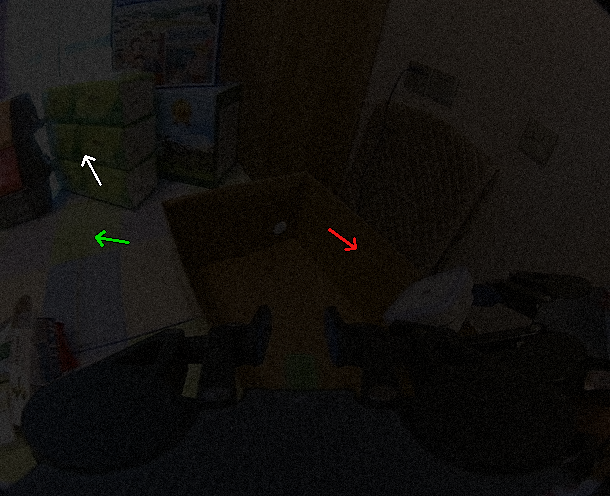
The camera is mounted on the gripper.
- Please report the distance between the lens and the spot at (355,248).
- 14 inches
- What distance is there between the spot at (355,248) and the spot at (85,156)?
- 20 inches
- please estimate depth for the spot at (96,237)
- 16 inches
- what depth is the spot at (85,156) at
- 16 inches
